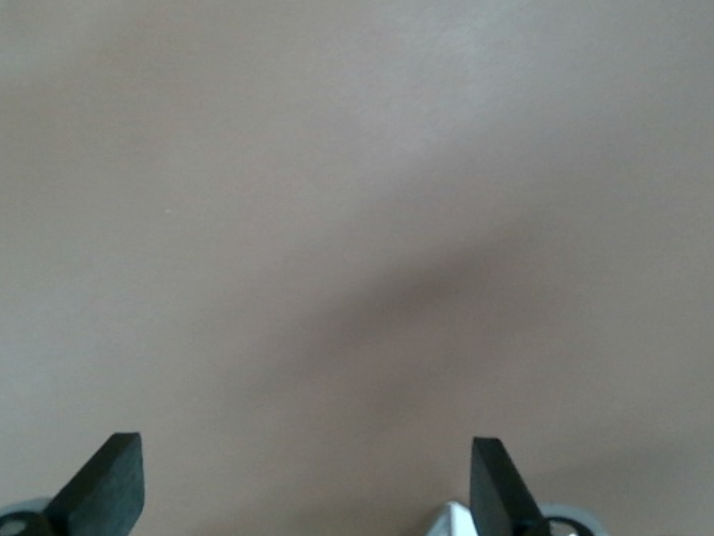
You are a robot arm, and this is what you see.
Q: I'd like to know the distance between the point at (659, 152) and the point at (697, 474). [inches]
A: 10 in.
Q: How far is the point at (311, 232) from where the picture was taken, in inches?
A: 17 in.
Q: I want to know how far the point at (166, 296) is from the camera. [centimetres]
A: 47 cm.
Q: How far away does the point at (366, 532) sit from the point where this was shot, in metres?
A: 0.50 m.
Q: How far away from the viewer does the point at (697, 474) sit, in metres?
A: 0.44 m.
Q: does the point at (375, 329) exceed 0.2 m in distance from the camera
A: Yes.
